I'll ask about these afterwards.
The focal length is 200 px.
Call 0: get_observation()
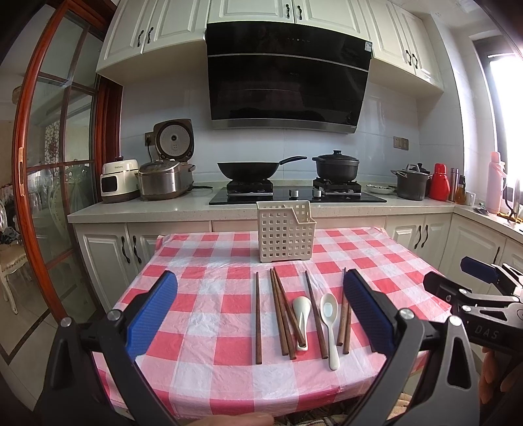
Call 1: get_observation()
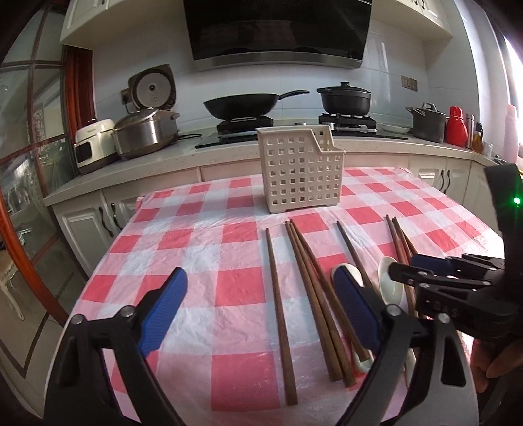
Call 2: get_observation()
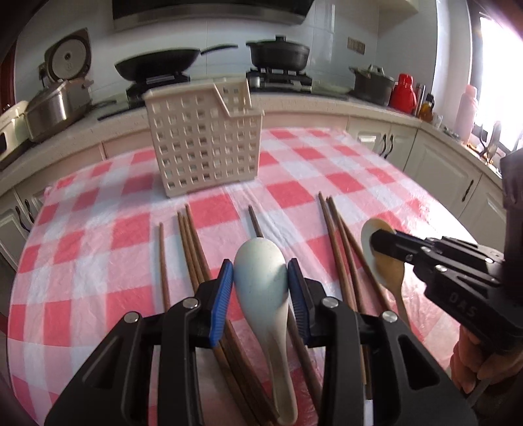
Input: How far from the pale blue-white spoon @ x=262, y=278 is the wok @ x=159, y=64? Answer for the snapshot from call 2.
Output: The wok @ x=159, y=64 and the pale blue-white spoon @ x=262, y=278 are 668 mm apart.
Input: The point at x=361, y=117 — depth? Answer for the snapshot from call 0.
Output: The point at x=361, y=117 has a depth from the camera of 1223 mm.
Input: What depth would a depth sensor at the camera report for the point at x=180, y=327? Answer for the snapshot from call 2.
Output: Seen from the camera, the point at x=180, y=327 lies at a depth of 63 mm.
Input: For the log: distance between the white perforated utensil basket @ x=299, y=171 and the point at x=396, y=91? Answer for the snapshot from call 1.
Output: As the crow flies, the white perforated utensil basket @ x=299, y=171 to the point at x=396, y=91 is 1344 mm.
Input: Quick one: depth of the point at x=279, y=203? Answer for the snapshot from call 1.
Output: Seen from the camera, the point at x=279, y=203 lies at a depth of 367 mm.
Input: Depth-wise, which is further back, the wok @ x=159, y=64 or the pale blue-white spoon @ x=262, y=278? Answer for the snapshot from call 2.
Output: Measured from the camera, the farther of the wok @ x=159, y=64 and the pale blue-white spoon @ x=262, y=278 is the wok.
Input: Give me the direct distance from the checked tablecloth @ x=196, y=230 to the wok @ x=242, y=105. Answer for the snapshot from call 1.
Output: A string stretched from the checked tablecloth @ x=196, y=230 to the wok @ x=242, y=105 would measure 530 mm.
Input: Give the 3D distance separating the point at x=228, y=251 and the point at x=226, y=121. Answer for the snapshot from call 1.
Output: distance from the point at x=228, y=251 to the point at x=226, y=121 is roughly 610 mm
